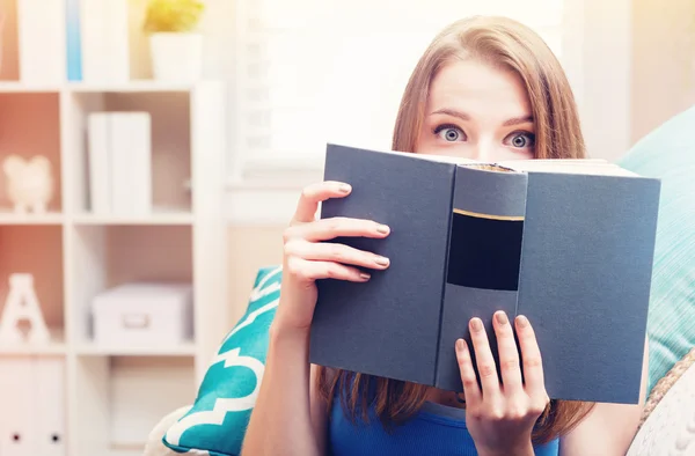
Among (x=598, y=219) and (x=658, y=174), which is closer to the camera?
(x=598, y=219)

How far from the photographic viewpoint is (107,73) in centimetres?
227

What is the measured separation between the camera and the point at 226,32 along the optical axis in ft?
8.16

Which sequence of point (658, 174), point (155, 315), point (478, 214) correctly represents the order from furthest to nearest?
point (155, 315) > point (658, 174) > point (478, 214)

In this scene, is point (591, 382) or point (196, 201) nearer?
point (591, 382)

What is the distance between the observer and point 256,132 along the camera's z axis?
2545 mm

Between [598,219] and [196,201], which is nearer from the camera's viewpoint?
[598,219]

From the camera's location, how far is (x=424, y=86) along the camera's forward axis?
3.24 ft

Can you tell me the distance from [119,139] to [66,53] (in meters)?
0.29

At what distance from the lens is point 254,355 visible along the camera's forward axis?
3.88 feet

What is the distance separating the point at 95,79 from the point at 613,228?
1.86 metres

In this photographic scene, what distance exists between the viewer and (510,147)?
949 millimetres

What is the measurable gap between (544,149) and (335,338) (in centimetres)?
34

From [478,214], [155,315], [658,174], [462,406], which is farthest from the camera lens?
[155,315]

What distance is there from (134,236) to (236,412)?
1552 millimetres

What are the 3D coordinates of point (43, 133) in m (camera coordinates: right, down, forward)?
(-0.97, -0.30, 2.50)

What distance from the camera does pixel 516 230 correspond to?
0.73 m

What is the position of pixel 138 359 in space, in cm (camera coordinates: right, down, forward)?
(-68, 43, 256)

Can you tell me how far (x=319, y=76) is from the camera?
2510 mm

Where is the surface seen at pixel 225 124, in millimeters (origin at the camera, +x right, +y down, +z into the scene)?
(-390, -331, 2508)

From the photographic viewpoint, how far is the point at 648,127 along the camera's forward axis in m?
2.24

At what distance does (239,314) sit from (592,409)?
5.49ft

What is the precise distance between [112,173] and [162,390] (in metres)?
0.75
